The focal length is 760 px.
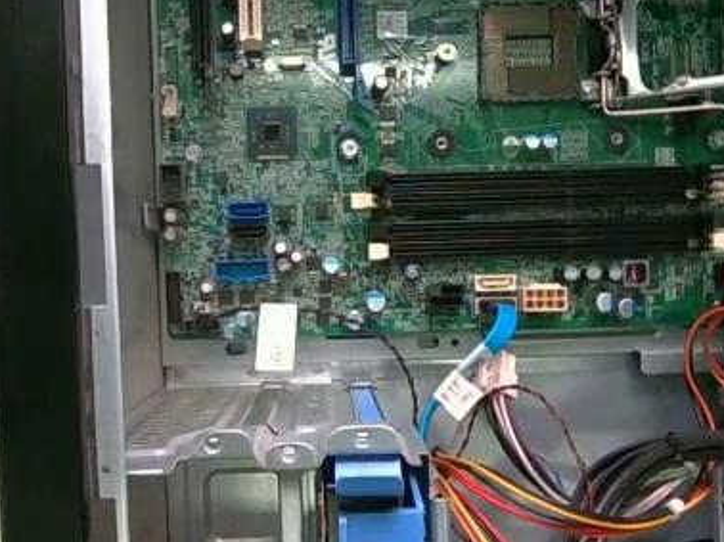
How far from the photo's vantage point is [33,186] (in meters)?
0.16

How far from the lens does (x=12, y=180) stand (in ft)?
0.53

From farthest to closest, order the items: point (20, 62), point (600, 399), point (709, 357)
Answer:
1. point (600, 399)
2. point (709, 357)
3. point (20, 62)

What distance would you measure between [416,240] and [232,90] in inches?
3.93

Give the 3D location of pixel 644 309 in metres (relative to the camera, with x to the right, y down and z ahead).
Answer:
(0.121, 0.016, 0.328)

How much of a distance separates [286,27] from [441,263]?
0.12 metres

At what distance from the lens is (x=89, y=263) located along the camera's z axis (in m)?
0.17

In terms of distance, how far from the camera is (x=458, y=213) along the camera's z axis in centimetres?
32.1

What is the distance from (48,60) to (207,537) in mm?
236

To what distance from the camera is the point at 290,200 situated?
0.32m

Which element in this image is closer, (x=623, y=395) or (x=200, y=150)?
(x=200, y=150)

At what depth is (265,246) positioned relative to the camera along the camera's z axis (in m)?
0.32

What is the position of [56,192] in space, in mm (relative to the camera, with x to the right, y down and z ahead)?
(-67, -17, 164)

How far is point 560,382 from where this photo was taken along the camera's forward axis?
336mm

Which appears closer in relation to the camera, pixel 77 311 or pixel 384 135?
pixel 77 311

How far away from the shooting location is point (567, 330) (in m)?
0.33

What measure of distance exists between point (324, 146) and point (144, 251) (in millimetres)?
87

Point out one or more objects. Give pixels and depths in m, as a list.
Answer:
- disk (370,487): 0.177 m
- motherboard (485,75): 0.324 m
